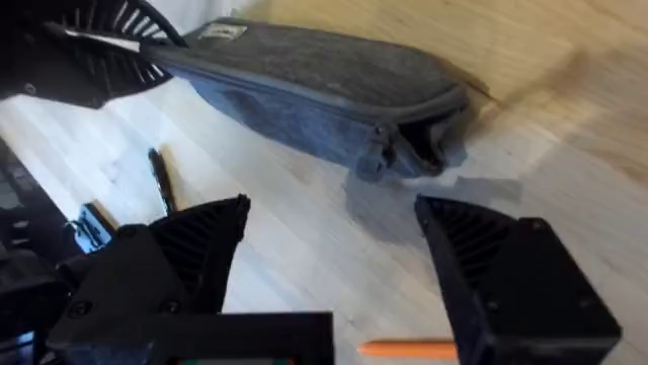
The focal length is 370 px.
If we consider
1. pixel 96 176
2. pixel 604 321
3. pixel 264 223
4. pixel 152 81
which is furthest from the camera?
pixel 96 176

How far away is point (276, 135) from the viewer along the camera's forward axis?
27.1 cm

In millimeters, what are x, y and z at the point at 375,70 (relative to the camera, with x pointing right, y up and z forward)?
(26, 59, 203)

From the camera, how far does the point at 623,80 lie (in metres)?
0.199

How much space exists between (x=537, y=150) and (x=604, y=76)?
0.051m

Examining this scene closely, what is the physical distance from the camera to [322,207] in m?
0.315

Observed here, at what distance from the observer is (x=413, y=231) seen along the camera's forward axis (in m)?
0.276

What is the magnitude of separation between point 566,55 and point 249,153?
0.255 meters

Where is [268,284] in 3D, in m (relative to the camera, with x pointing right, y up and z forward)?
(-0.058, -0.105, 0.363)

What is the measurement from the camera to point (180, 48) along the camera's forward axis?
25.3cm

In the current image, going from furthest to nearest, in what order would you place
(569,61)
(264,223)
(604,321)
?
1. (264,223)
2. (569,61)
3. (604,321)

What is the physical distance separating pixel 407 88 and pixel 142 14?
0.610 feet

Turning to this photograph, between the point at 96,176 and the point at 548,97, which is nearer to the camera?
the point at 548,97

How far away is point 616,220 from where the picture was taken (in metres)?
0.211

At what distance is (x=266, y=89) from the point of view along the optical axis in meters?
0.208

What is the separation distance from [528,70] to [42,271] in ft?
1.603

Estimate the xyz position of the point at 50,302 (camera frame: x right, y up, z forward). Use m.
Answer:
(-0.296, -0.133, 0.393)

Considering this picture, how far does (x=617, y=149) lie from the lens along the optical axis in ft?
0.675

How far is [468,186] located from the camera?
0.821 ft

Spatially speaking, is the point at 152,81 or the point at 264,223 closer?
the point at 152,81

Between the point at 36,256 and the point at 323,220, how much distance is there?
0.342m

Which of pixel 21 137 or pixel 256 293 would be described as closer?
pixel 256 293

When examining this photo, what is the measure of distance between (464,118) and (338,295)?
18.1cm
